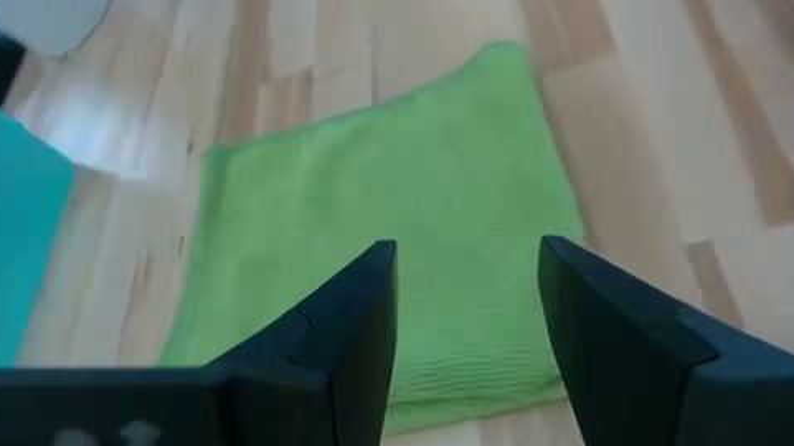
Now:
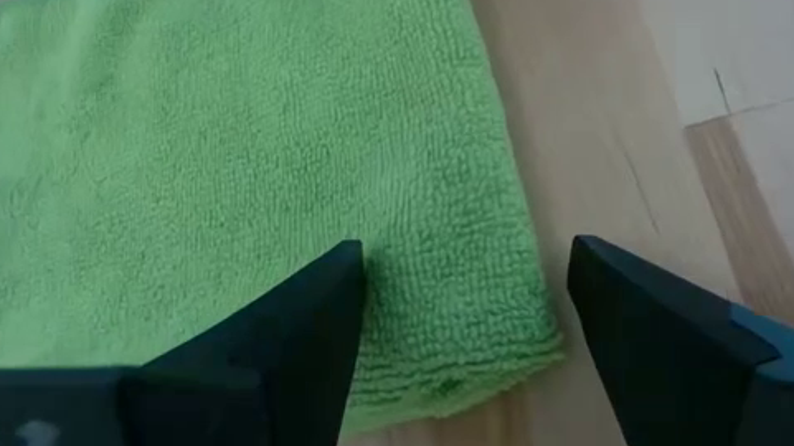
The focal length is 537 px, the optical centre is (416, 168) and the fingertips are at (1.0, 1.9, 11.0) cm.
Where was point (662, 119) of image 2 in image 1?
[671, 241]
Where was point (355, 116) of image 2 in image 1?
[494, 233]
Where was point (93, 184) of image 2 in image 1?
[316, 263]
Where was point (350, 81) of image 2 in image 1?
[490, 211]
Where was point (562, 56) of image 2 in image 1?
[615, 201]
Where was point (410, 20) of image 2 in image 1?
[527, 178]
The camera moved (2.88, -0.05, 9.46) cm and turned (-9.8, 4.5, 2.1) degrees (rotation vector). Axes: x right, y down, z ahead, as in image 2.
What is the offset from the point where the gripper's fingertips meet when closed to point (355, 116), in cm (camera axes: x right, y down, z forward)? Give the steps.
In image 1: (494, 233)
Lens distortion: small
With the camera's turn undone = (494, 233) rotated by (9.8, -4.5, -2.1) degrees = (452, 139)
Disparity in x = 452 − 355 = 97 px
Pixels from centre = 452 − 416 = 36 px
Depth = (focal length × move right − pixels from centre × move ahead) ÷ disparity = (537 × 2.88 − 36 × 9.46) ÷ 97 = (1546.56 − 340.56) ÷ 97 = 1206 ÷ 97 = 12.4 cm
Right of the camera = (x − centre x) × depth ÷ focal length = (355 − 416) × 12.4 ÷ 537 = -1.4 cm
Down from the camera = (y − centre y) × depth ÷ focal length = (116 − 168) × 12.4 ÷ 537 = -1.2 cm
From the fingertips = (right, down, depth) − fingertips = (-1.4, -1.2, 12.4) − (1.0, 1.9, 11.0) = (-2.4, -3.1, 1.4) cm
If I closed now, would that point be between the fingertips? no
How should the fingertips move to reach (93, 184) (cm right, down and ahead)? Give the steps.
In image 1: (316, 263)
Lens distortion: small
With the camera's turn undone = (316, 263) rotated by (9.8, -4.5, -2.1) degrees = (275, 175)
Disparity in x = 275 − 93 = 182 px
Pixels from centre = 275 − 416 = -141 px
Depth = (focal length × move right − pixels from centre × move ahead) ÷ disparity = (537 × 2.88 − (-141) × 9.46) ÷ 182 = (1546.56 − (-1333.86)) ÷ 182 = 2880.42 ÷ 182 = 15.8 cm
Right of the camera = (x − centre x) × depth ÷ focal length = (93 − 416) × 15.8 ÷ 537 = -9.5 cm
Down from the camera = (y − centre y) × depth ÷ focal length = (184 − 168) × 15.8 ÷ 537 = 0.5 cm
From the fingertips = (right, down, depth) − fingertips = (-9.5, 0.5, 15.8) − (1.0, 1.9, 11.0) = (-10.5, -1.4, 4.8) cm
If I closed now, would that point be between the fingertips? no
